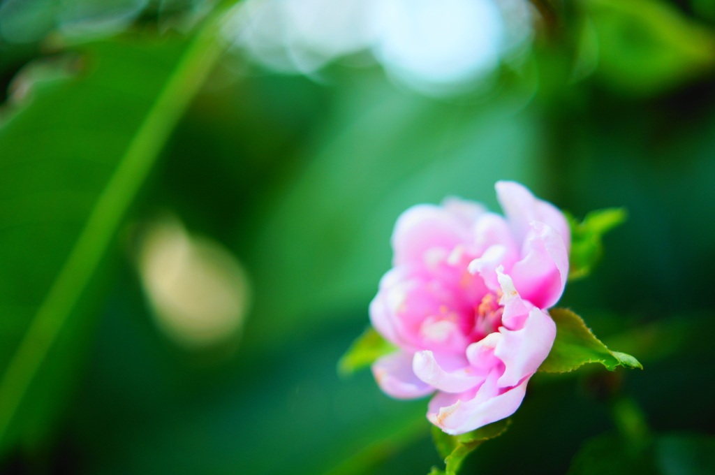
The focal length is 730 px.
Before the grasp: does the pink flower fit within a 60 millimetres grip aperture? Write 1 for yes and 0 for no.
1

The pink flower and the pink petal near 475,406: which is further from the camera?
The pink flower.

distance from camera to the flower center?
Approximately 176 millimetres.

